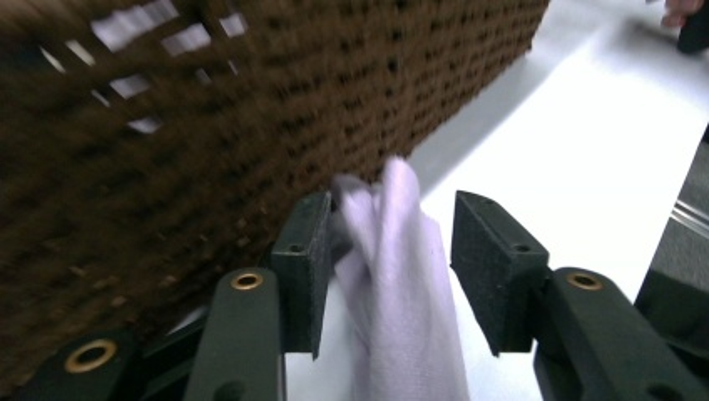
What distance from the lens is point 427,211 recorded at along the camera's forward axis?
0.599 ft

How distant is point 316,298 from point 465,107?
195 millimetres

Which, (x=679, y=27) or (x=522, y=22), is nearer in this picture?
(x=522, y=22)

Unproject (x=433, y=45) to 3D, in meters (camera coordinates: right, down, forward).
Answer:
(0.034, -0.067, 0.156)

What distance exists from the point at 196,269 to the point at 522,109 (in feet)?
0.72

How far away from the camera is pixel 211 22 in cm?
7.6

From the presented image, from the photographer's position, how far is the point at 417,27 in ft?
0.45

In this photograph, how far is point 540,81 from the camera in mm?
263

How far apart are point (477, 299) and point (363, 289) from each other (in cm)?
6.5

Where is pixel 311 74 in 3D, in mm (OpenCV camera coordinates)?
(-13, -38, 108)

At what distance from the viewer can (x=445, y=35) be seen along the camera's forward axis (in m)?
0.16

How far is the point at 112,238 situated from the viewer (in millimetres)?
90

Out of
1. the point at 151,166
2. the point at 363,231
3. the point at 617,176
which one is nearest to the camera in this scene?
the point at 151,166

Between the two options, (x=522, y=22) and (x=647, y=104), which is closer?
(x=522, y=22)

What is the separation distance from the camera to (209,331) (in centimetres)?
5.6

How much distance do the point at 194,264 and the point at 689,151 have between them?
0.29m

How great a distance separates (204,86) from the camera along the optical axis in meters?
0.08
